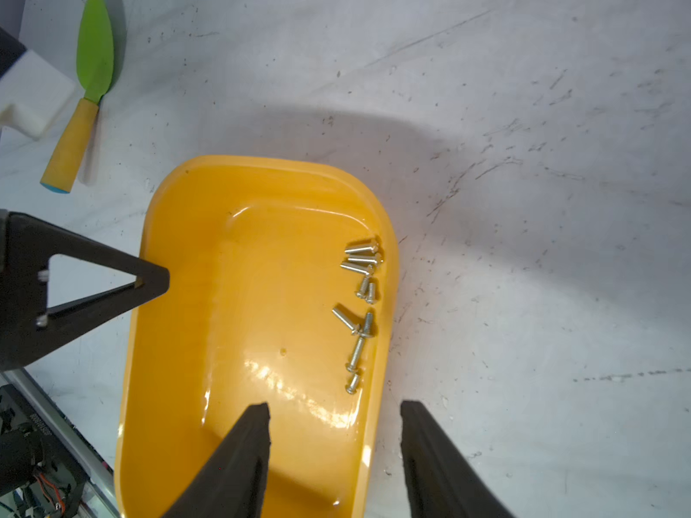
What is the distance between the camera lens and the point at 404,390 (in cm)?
20.3

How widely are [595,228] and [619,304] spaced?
1.60 inches

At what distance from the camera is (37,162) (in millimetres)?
369

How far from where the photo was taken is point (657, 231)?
16.1cm

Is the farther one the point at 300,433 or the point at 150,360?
the point at 300,433

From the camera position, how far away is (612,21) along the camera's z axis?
0.166m

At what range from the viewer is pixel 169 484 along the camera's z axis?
0.211m

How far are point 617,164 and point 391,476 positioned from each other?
22.5cm

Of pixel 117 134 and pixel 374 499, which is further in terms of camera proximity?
pixel 117 134

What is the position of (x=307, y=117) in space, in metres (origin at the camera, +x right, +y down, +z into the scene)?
(-0.031, -0.105, 0.229)

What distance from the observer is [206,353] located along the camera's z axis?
248 millimetres

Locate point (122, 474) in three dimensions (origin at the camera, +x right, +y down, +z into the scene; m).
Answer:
(-0.145, 0.130, 0.183)

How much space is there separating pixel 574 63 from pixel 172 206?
25.9 centimetres

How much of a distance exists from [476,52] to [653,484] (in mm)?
247

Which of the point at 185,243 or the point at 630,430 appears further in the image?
the point at 185,243

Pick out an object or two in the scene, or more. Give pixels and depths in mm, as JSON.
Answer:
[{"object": "desk", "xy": [505, 134], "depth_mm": 184}, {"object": "storage box", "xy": [280, 376], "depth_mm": 233}]

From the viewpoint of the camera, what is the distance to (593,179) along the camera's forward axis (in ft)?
0.557

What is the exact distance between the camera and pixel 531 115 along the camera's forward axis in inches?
7.05
